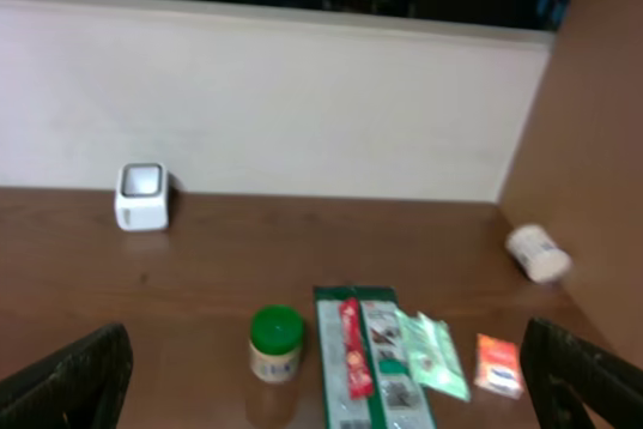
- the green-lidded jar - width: 6.2 centimetres
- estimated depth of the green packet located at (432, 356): 53.8 centimetres
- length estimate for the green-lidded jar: 9.7 centimetres
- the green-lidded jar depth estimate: 49.6 centimetres
